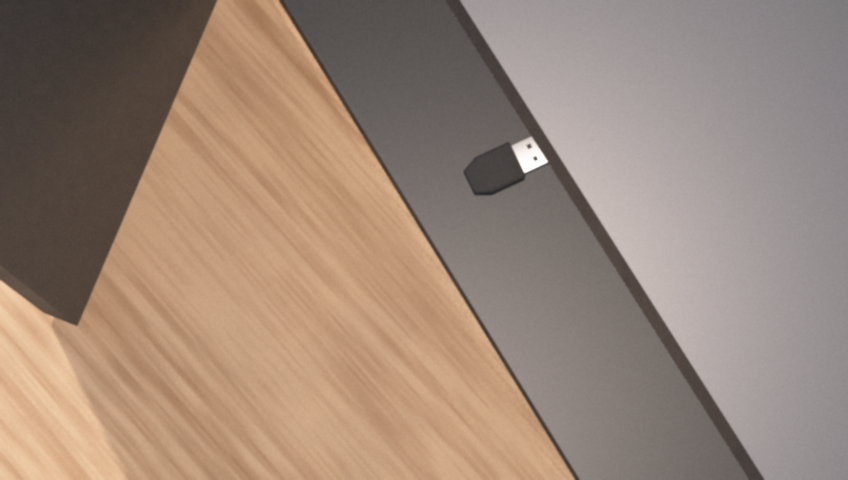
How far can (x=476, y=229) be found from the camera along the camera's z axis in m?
0.72

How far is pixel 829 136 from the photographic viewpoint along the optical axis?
41.1 cm

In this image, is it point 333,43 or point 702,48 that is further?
point 333,43

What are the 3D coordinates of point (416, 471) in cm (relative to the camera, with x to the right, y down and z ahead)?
(-0.3, 8.8, 72.0)

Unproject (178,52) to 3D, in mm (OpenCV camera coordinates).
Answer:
(-93, -71, 717)

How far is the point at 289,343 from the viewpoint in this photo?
28.69 inches

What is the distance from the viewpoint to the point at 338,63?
0.73 m

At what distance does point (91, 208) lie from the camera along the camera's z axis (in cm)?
67.6

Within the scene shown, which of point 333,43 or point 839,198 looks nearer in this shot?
point 839,198

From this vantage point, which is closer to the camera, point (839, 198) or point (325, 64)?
point (839, 198)

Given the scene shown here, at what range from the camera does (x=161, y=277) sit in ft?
2.40

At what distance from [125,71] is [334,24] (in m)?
0.11

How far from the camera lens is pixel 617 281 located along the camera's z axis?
71.9 centimetres

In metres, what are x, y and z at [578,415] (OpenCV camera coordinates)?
(0.058, 0.066, 0.709)

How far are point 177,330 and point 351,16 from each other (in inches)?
5.46

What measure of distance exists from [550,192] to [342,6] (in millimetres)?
109

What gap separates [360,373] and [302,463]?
1.60 inches

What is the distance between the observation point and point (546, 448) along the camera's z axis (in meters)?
0.72

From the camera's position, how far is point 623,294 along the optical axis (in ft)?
2.35

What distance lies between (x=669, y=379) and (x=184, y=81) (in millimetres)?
221

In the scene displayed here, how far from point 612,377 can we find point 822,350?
0.31 meters
